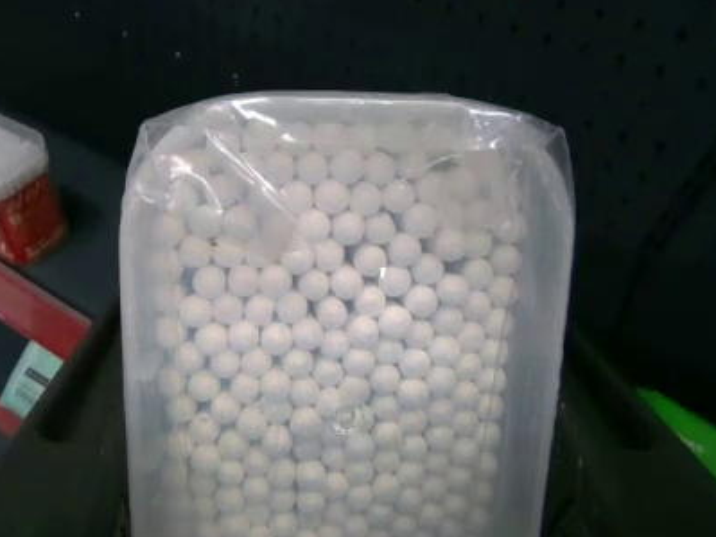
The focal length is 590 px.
(1) Distance of the point at (390,72) from the lens?
Solution: About 491 mm.
(2) Tell me how far into the scene the point at (87,266) sits, measured from the camera.
Solution: About 414 mm.
(3) Can you estimate how far the point at (390,72) is from the point at (70,220)?
Solution: About 282 mm.
(4) Is the point at (508,27) nearer to the point the photo was taken from than the point at (372,70)? Write 1 for yes and 0 for no.
Solution: 1
(5) what depth is the point at (43,56) at
Solution: About 602 mm.
(6) Any idea how far the point at (508,27) is from the point at (715,9)?
Solution: About 113 mm.
(7) How far away does the point at (715,9) sit from the point where this was shot?
Solution: About 368 mm.
